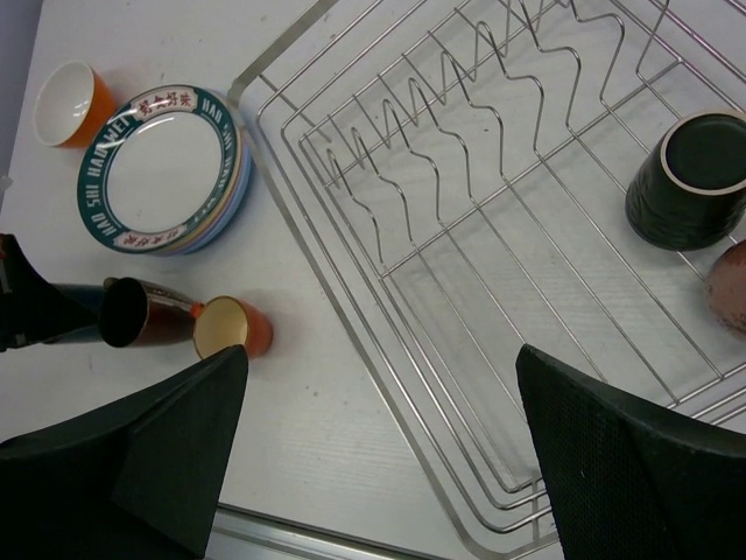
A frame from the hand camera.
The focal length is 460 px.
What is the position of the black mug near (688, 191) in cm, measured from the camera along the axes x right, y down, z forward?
16.0, -5.0, 23.7
